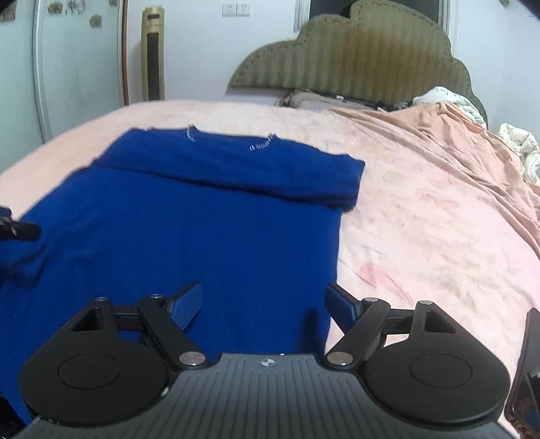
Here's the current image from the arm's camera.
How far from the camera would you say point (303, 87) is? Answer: 1.386 m
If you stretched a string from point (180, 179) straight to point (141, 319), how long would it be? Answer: 0.267 m
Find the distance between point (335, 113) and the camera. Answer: 0.726 m
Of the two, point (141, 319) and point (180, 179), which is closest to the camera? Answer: Point (141, 319)
